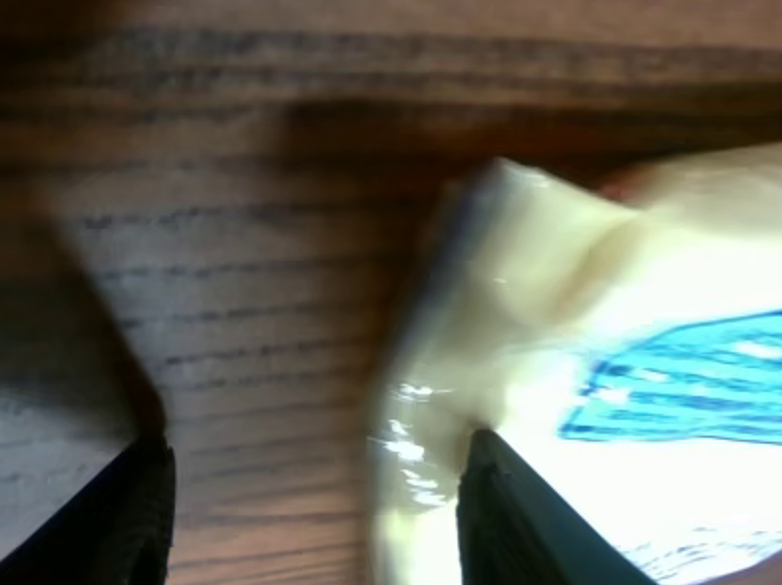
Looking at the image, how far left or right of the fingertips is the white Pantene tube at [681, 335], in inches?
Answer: 2.3 inches to the right, roughly.
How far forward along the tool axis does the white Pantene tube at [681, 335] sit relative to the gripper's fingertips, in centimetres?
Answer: 1.1 centimetres.
